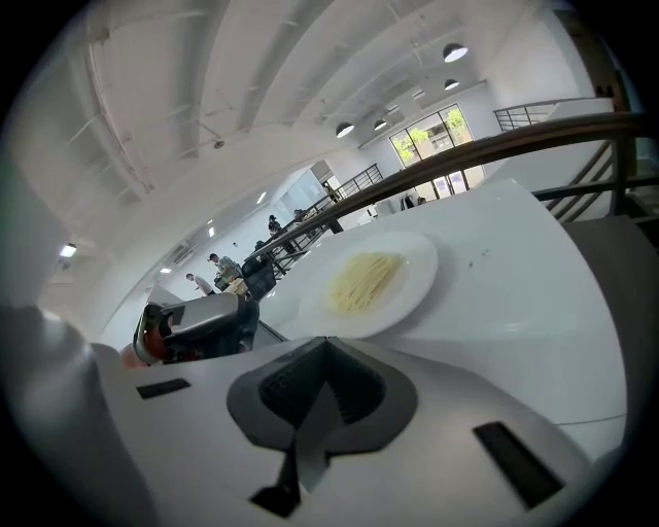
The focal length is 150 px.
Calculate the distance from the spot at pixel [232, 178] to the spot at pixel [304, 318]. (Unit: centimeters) Looks like 451.4 cm.
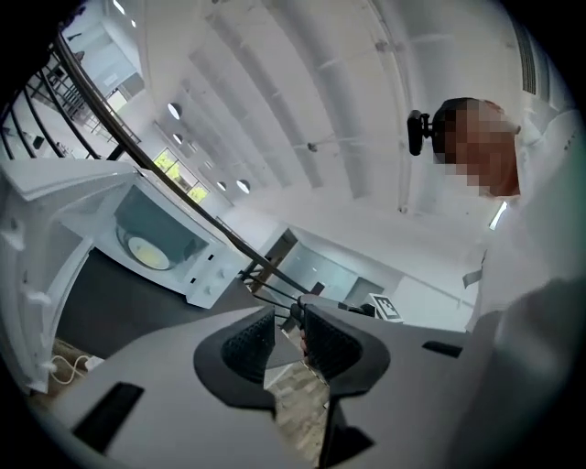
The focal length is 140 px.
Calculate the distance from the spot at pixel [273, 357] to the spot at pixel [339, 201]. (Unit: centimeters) Looks like 373.7 cm.
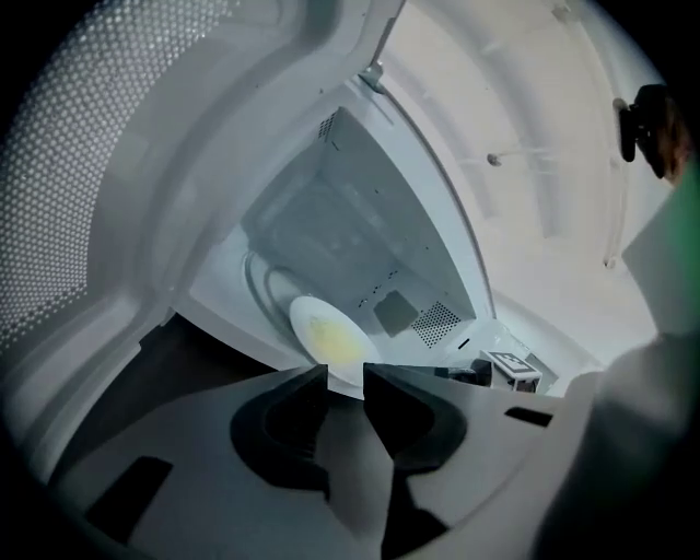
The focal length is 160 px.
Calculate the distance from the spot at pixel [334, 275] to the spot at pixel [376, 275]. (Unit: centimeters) Looks like 11.1 cm.
